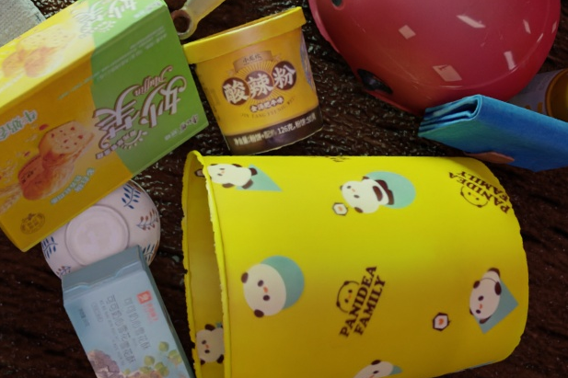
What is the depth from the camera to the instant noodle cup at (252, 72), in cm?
79.0
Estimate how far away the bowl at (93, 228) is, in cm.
78.5
